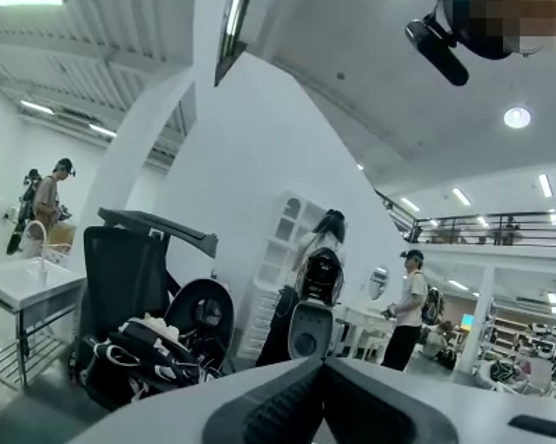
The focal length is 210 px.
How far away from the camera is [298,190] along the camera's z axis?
2680mm

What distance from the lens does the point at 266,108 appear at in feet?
8.906

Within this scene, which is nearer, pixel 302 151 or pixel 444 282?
pixel 302 151

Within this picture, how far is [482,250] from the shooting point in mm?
3190

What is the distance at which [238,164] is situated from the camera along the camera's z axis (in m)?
2.533

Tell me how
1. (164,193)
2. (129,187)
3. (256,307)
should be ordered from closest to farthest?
(129,187), (256,307), (164,193)

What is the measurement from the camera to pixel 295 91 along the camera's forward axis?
286.8 centimetres

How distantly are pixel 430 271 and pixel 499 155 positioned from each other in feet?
12.265

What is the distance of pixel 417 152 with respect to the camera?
17.523 ft

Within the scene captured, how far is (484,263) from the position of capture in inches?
120.95

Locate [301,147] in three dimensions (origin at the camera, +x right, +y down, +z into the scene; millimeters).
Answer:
(285, -1001, 2771)

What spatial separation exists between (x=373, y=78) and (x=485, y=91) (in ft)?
8.342

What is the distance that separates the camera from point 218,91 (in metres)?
2.582

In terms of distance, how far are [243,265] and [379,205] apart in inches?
88.26

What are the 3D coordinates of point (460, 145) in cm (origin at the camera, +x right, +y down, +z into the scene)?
(470.3, -226.0, 428.2)

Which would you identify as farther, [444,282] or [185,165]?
[444,282]

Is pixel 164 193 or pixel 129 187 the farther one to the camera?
pixel 164 193

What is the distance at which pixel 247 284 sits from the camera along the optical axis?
7.801 ft

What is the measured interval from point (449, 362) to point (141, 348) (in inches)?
195.63

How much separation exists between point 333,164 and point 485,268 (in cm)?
388.1

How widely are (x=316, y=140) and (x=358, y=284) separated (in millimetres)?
2155

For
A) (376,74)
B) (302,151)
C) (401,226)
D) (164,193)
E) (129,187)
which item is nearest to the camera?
(129,187)

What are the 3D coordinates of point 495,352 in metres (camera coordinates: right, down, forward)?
(4.272, 2.514, 2.298)
